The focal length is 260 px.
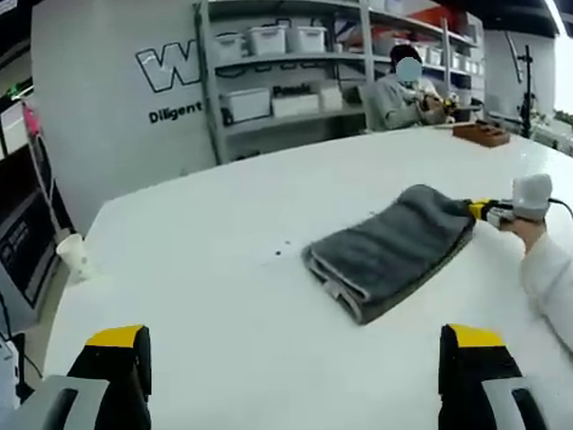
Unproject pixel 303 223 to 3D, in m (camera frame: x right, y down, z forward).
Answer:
(0.035, 0.017, 0.529)

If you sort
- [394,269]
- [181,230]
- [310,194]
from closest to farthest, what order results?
[394,269], [181,230], [310,194]

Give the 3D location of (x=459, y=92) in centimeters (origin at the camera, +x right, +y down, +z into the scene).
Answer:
(281.4, -201.2, 314.4)

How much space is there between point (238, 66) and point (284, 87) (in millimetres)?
568

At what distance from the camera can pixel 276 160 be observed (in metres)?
0.927

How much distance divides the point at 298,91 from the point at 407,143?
1.992m

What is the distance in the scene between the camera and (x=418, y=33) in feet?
8.943

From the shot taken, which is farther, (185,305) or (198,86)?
(198,86)

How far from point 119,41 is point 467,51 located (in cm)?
531.2

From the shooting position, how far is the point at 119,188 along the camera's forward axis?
7.153ft

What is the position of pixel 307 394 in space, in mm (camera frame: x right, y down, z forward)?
(21, 193, 227)

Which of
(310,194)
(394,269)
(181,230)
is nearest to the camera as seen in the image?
(394,269)

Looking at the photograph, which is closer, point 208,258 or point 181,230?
point 208,258

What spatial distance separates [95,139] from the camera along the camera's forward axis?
1.865 metres

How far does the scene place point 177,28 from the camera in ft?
5.942

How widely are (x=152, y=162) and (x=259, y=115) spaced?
1159 millimetres

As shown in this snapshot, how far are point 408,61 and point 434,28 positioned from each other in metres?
1.873

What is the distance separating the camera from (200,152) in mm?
2454

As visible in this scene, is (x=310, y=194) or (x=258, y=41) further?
(x=258, y=41)

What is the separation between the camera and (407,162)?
2.581 ft

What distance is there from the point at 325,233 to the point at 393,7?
9.967 feet

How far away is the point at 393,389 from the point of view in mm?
214

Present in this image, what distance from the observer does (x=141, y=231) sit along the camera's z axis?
572 millimetres
